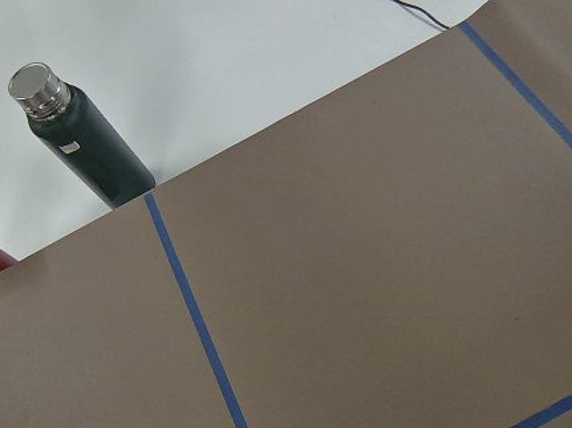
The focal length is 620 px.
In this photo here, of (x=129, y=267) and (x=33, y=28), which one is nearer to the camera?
(x=129, y=267)

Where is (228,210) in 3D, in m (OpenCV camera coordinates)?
(-0.060, -0.004, 0.655)

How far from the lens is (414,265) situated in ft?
1.881

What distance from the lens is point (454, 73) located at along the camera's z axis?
66.9 centimetres

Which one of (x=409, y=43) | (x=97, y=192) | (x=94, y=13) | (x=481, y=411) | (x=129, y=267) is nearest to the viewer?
(x=481, y=411)

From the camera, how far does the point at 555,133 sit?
604 mm

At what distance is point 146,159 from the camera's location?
852 mm

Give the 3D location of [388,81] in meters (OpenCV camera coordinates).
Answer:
(0.112, -0.145, 0.685)

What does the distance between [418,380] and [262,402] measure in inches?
5.52

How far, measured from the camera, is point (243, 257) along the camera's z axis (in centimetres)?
62.2

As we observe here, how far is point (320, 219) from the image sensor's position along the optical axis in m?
0.623

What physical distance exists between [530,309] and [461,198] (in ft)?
0.416

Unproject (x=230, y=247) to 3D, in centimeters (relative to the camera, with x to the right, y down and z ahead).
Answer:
(-5.7, 3.4, 63.2)

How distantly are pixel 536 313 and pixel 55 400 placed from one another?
45.9cm

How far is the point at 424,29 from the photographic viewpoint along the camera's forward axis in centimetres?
84.2

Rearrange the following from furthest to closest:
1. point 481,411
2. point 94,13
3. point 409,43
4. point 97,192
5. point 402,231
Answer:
point 94,13 → point 409,43 → point 97,192 → point 402,231 → point 481,411

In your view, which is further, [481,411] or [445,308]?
[445,308]

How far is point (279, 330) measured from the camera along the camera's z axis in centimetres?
57.5

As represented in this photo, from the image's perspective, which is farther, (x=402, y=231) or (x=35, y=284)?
(x=35, y=284)

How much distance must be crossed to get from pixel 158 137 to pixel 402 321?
47.0 centimetres

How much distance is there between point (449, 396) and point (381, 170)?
23.7cm

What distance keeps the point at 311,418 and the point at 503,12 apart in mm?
485

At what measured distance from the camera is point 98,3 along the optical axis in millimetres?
1041
